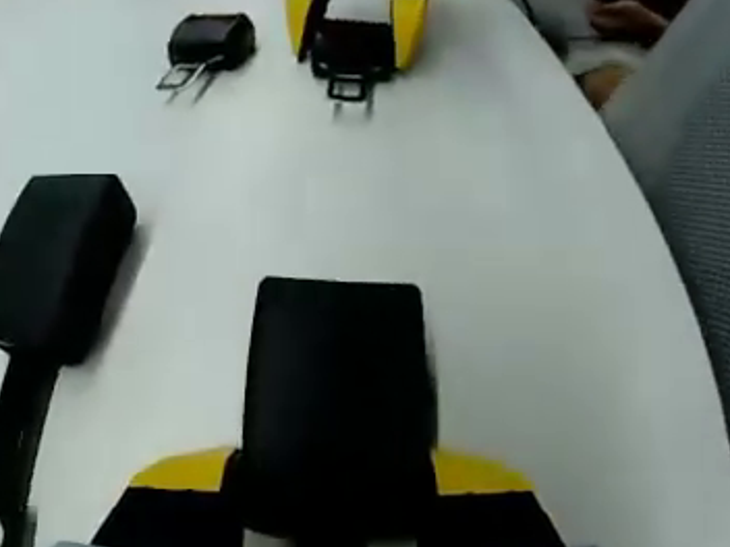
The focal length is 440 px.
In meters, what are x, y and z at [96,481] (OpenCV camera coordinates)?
(-0.080, 0.067, 0.106)

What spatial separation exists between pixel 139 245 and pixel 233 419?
0.267ft

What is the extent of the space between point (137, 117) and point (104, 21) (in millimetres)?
194

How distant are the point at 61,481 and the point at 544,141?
0.850 feet

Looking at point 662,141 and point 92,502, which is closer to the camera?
point 92,502

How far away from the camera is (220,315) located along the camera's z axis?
14.4 cm

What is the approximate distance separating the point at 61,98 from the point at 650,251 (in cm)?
35.0

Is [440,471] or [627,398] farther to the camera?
[627,398]

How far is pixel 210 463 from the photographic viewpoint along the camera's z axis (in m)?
0.091

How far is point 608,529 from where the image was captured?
0.108 m

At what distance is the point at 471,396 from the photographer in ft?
0.441

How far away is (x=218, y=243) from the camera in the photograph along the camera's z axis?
161 mm

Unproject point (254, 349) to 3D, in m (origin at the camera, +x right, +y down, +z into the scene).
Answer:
(-0.027, 0.019, 0.106)

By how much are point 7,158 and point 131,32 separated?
0.523ft

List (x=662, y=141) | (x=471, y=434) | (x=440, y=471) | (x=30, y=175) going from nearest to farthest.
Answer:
1. (x=440, y=471)
2. (x=471, y=434)
3. (x=30, y=175)
4. (x=662, y=141)

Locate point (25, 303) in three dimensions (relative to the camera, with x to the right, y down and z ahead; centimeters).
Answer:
(-11.1, 1.3, 11.4)

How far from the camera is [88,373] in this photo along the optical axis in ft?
0.413

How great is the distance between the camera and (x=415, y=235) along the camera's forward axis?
0.558 ft

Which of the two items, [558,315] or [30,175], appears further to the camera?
[30,175]

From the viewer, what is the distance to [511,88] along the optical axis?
0.244 metres

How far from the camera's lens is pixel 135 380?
127mm

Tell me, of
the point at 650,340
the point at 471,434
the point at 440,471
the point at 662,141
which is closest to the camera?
the point at 440,471

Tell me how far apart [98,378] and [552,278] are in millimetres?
170
